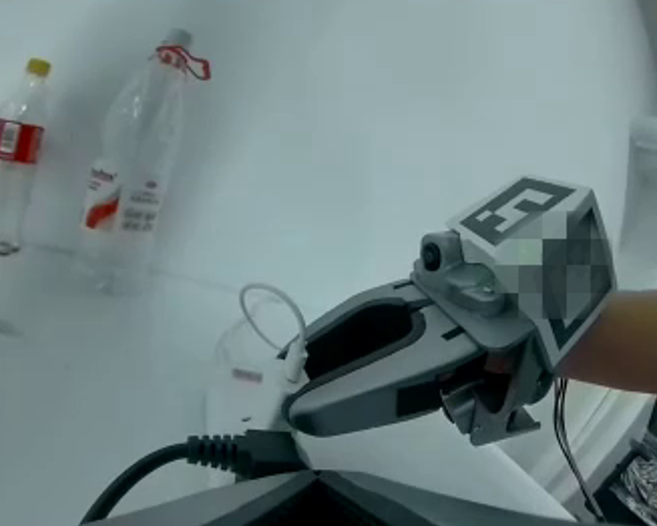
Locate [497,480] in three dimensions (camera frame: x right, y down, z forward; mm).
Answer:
(218, 261, 290)

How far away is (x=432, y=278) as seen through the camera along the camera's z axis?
0.187 metres

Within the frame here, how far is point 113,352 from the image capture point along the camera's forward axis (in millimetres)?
226

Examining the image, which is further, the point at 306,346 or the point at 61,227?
the point at 61,227

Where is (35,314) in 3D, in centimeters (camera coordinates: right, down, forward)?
(-27.8, 3.5, 21.4)

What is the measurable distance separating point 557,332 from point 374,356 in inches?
3.81

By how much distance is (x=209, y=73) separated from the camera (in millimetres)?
380

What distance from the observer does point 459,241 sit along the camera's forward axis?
18.0 cm

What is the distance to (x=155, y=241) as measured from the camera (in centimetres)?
41.6

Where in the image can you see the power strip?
(242,394)

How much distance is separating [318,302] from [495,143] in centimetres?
53.3

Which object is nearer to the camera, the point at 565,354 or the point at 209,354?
the point at 565,354

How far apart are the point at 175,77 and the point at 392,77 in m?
0.351

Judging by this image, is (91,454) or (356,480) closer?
(356,480)

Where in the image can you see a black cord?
(151, 462)

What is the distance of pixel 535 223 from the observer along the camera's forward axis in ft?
0.481

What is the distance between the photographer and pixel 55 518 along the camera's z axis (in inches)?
3.15

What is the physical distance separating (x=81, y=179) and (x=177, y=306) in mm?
219

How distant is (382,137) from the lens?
524 mm
